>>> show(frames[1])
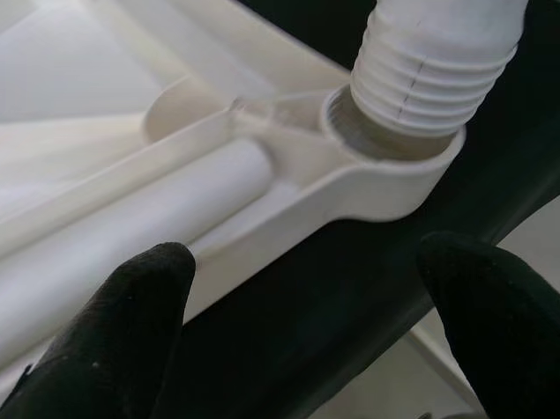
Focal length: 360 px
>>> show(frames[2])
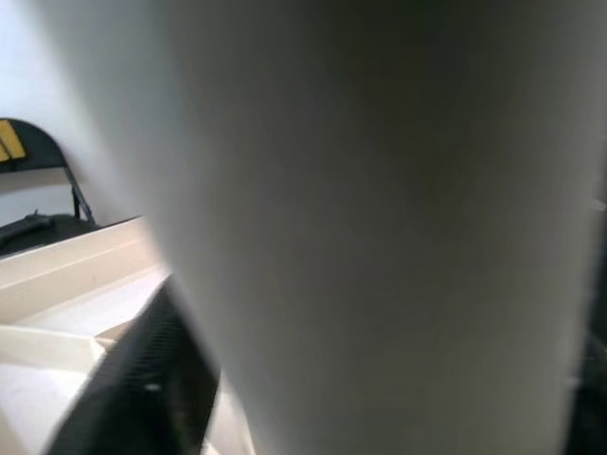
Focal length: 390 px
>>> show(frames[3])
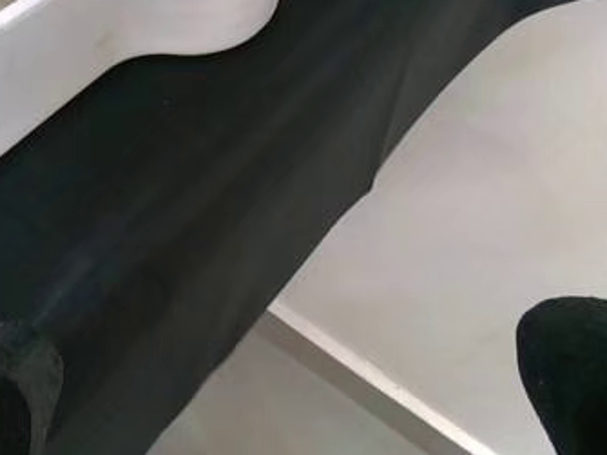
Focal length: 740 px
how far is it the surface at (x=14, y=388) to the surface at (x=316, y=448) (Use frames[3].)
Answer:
90.9 cm
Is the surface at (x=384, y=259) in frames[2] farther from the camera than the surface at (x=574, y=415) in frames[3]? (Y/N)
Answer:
N
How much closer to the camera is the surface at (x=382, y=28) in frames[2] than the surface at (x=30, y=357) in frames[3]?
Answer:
5.1 cm
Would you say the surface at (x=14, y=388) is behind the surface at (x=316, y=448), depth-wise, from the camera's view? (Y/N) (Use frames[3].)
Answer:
N
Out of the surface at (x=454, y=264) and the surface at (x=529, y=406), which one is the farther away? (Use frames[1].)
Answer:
The surface at (x=454, y=264)
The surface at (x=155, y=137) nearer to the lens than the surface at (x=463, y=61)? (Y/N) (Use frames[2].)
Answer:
N
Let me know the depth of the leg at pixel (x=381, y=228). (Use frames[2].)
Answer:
4.6 cm
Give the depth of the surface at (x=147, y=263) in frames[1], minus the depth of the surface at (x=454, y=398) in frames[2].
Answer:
2.9 cm
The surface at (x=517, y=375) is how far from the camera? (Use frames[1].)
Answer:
6.6 cm
